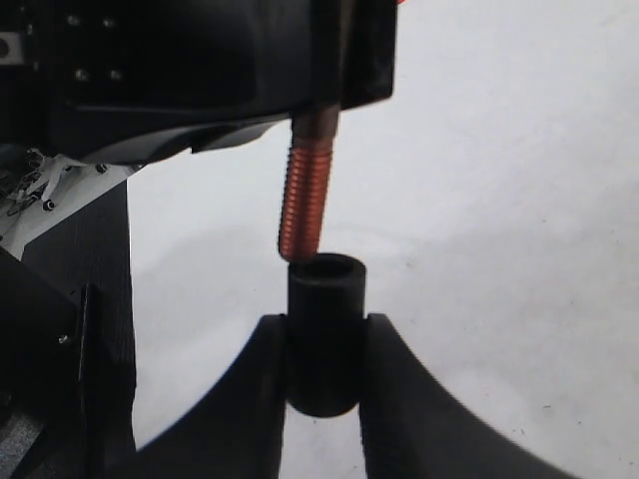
**Say the depth of point [295, 99]. Reply in plain English.**
Point [295, 99] is at a depth of 8.7 cm.

**Depth of the black sleeve at [325, 329] from the viewer? Reply in plain English.**
The range from the camera to the black sleeve at [325, 329] is 10.2 cm.

**What is the depth value of point [217, 359]? Reply in plain English.**
The distance from the camera to point [217, 359] is 31.9 cm.

